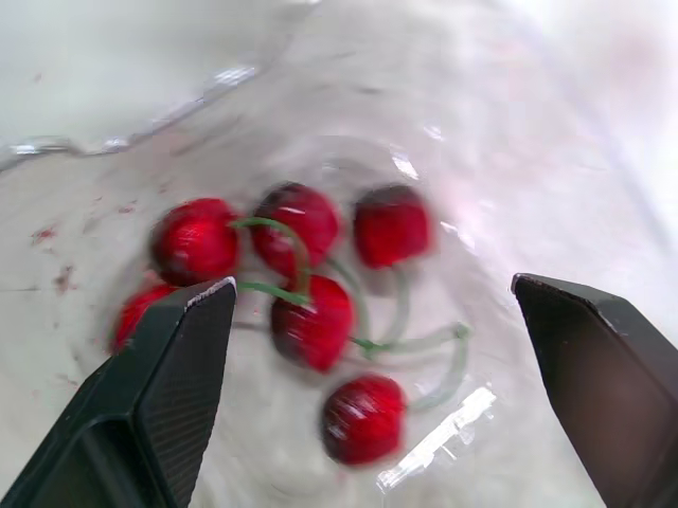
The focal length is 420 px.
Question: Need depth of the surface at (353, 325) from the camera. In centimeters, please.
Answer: 15 cm.

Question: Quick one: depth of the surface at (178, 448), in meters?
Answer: 0.07 m.

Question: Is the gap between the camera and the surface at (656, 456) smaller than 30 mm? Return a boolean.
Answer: False

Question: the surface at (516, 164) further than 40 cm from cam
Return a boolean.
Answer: False

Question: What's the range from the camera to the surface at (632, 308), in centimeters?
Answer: 7 cm.

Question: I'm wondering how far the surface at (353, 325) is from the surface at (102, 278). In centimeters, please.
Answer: 9 cm.

